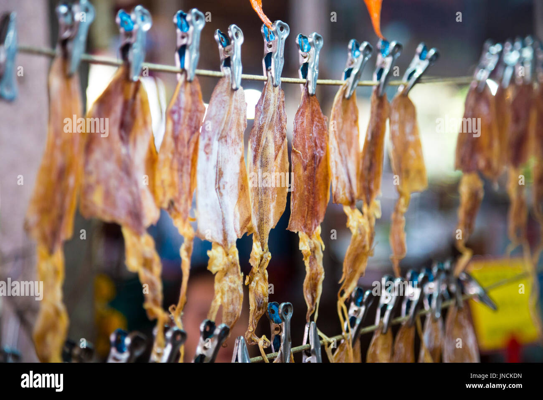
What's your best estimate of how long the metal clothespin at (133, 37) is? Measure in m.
About 0.060 m
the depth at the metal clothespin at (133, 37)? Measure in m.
About 0.509 m
